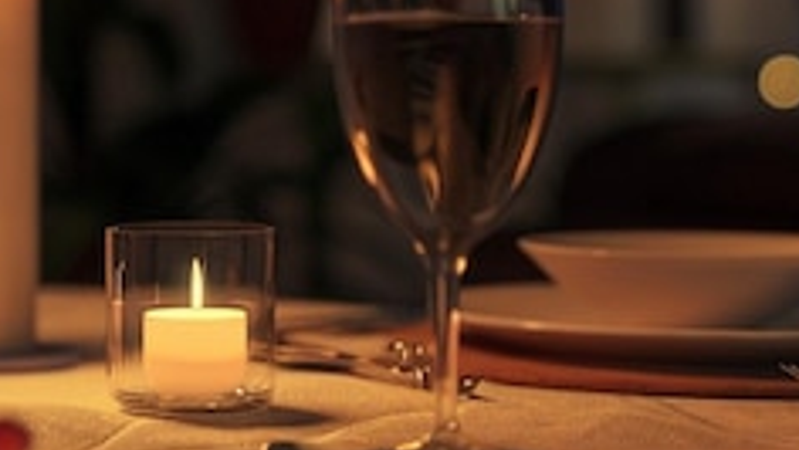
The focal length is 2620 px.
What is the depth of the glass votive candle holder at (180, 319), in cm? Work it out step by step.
Edges: (189, 223), (189, 413)
Physical size ≈ 7.5 cm
Size in pixels = 413 − 223 = 190 px
Depth = focal length × physical size / size in pixels = 2620 × 7.5 / 190 = 103.4 cm
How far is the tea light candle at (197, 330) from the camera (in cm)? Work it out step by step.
Edges: (197, 257), (196, 399)
Physical size ≈ 5.4 cm
Size in pixels = √((197 − 196)² + (399 − 257)²) = 142 px
Depth = focal length × physical size / size in pixels = 2620 × 5.4 / 142 = 99.6 cm
